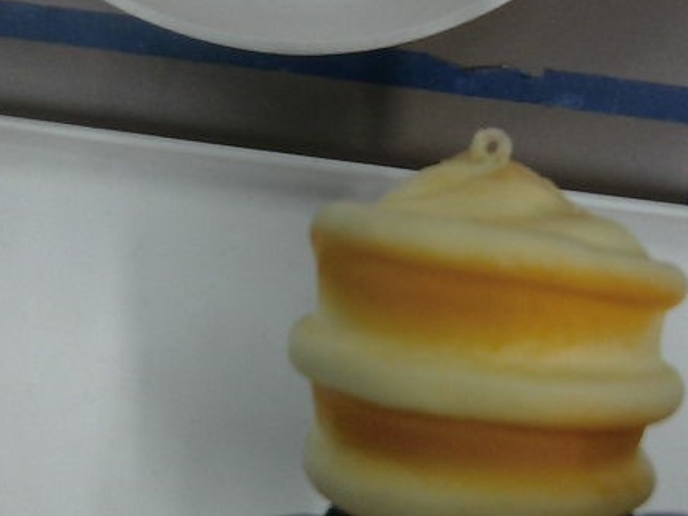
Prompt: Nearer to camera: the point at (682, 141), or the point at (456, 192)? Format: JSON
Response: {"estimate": "point at (456, 192)"}

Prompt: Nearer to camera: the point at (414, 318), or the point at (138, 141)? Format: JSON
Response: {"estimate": "point at (414, 318)"}

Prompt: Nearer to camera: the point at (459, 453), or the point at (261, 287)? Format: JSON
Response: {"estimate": "point at (459, 453)"}

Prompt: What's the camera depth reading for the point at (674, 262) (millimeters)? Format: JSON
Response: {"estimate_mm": 202}

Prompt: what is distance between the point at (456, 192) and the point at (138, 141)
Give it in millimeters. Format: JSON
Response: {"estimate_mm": 121}

